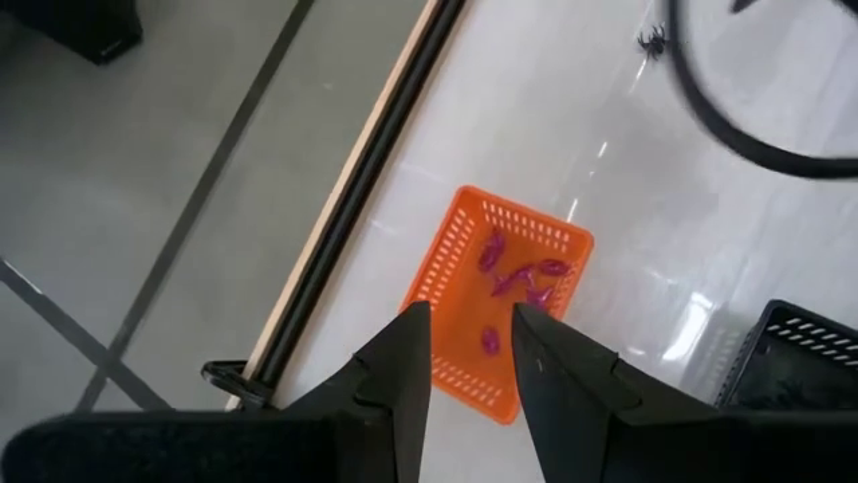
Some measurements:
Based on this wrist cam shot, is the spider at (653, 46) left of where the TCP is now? no
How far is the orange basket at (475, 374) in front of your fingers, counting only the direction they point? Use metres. 0.213
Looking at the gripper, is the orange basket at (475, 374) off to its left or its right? right
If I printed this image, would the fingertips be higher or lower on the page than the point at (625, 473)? higher
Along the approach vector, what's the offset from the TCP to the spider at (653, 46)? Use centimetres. 33.0
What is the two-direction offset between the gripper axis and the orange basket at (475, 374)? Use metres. right 0.025, down 0.173
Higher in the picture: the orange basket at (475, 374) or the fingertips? the fingertips
